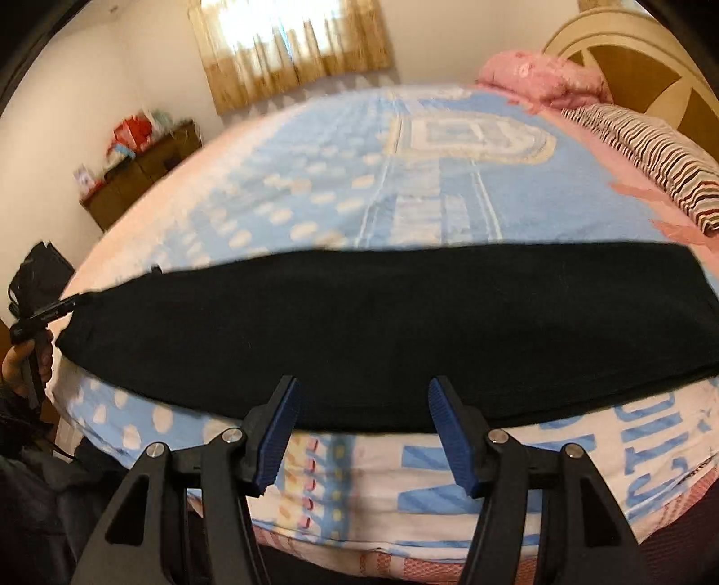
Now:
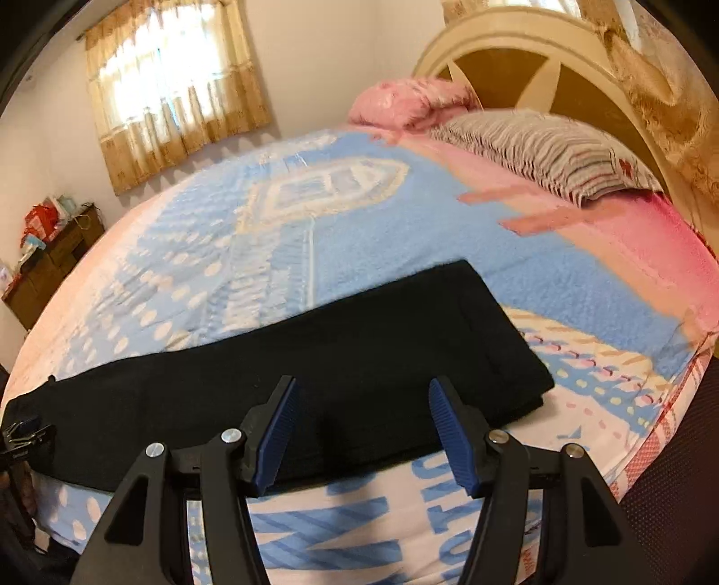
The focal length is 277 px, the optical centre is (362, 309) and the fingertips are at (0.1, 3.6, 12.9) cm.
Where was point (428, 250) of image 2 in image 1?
[598, 223]
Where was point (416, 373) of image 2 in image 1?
[624, 329]
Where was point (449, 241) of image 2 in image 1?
[614, 220]
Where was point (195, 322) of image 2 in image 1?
[353, 226]
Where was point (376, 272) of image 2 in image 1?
[560, 225]
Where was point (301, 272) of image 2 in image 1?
[479, 205]
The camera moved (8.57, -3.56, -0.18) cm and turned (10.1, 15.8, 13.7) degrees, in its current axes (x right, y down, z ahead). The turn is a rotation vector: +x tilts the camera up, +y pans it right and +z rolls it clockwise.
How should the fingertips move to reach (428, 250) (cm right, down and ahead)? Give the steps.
Match in image 1: (598, 223)
Lens distortion: too large to triangulate
Depth by eye: about 25.8 cm
Right of the camera: about 6.3 cm
Down from the camera: about -5.7 cm
Offset = (right, down, depth) - fingertips = (6.3, -5.7, 25.8) - (0.1, 3.6, 12.9) = (6.2, -9.3, 12.9) cm
Would the fingertips close on that exact spot? no
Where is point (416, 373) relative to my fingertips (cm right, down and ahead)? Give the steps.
Match in image 1: (624, 329)
Lens distortion: too large to triangulate
Depth by eye: about 14.2 cm
Right of the camera = (x - centre x) * depth / focal length = (416 - 362) * 14.2 / 277 = 2.8 cm
Down from the camera = (y - centre y) * depth / focal length = (373 - 309) * 14.2 / 277 = 3.3 cm
Offset = (right, down, depth) - fingertips = (2.8, 3.3, 14.2) - (0.1, 3.6, 12.9) = (2.7, -0.3, 1.3) cm
Would the fingertips close on that exact spot? maybe
